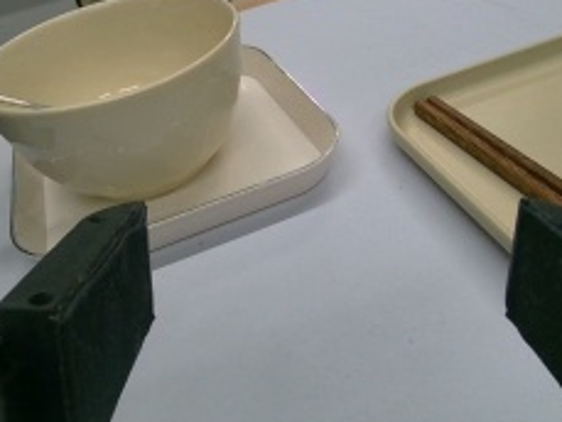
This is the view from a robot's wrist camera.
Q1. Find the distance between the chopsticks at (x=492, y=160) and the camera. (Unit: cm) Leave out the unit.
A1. 22.5

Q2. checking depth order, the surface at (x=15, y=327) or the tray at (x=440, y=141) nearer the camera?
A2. surface at (x=15, y=327)

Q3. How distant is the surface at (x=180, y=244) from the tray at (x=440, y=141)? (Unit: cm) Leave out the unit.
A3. 12.8

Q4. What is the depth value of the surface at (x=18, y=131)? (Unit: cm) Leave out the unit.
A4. 20.5

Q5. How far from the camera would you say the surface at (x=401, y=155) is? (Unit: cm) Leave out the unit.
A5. 25.0

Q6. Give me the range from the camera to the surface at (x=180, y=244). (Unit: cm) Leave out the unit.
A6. 22.8

